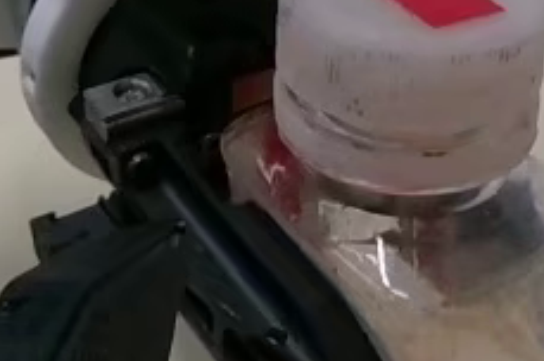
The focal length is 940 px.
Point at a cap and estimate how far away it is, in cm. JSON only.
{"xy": [409, 29], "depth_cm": 13.4}
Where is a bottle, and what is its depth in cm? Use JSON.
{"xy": [390, 160], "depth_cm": 13.9}
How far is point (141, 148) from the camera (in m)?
0.18
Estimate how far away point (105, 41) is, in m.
0.20
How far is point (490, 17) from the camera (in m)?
0.14
